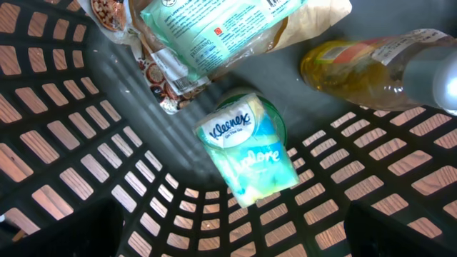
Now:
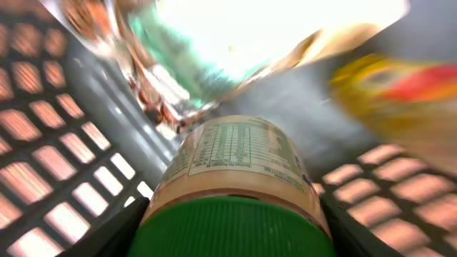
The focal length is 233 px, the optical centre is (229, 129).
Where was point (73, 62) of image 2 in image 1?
[92, 53]
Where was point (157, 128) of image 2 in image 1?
[160, 104]
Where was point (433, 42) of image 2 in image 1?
[379, 29]
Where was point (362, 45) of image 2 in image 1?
[324, 32]
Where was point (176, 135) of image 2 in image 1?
[176, 111]
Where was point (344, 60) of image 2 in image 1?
[311, 45]
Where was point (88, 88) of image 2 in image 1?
[103, 73]
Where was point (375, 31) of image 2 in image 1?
[333, 21]
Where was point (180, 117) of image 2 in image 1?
[180, 93]
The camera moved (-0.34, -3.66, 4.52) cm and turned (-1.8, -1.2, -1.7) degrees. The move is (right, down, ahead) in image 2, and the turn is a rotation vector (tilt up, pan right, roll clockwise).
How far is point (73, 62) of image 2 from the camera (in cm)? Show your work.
Match in image 1: (92, 53)
Lens distortion: small
Without the rotation = (92, 53) rotated by (1.8, 1.2, 1.7) degrees = (99, 42)
Disparity in x = 99 - 73 = 26 px
Pixels from centre = 99 - 229 = -130 px
Depth = (focal length * move right - pixels from centre * move ahead) / disparity = (233 * (-0.34) - (-130) * 4.52) / 26 = (-79.22 - (-587.6)) / 26 = 508.38 / 26 = 19.6 cm
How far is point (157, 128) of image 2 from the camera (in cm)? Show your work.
Match in image 1: (160, 104)
Lens distortion: small
Without the rotation = (160, 104) rotated by (1.8, 1.2, 1.7) degrees = (166, 95)
Disparity in y = 95 - 128 = -33 px
Pixels from centre = 95 - 129 = -34 px
Depth = (focal length * move down - pixels from centre * move ahead) / disparity = (233 * (-3.66) - (-34) * 4.52) / (-33) = (-852.78 - (-153.68)) / (-33) = -699.1 / (-33) = 21.2 cm
